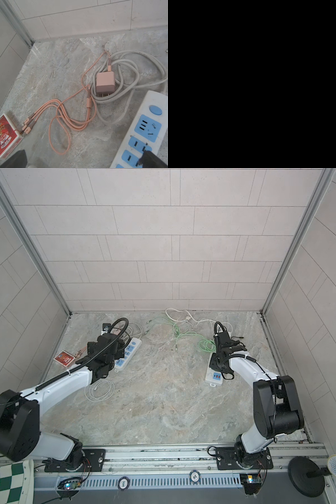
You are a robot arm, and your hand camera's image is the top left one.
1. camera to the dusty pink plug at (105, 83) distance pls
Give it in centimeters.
27.0 centimeters
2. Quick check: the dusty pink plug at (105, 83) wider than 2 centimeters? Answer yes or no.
yes
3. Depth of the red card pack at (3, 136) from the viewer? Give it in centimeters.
28.2 centimeters
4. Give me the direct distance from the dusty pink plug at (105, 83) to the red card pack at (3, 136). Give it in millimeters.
259 millimeters
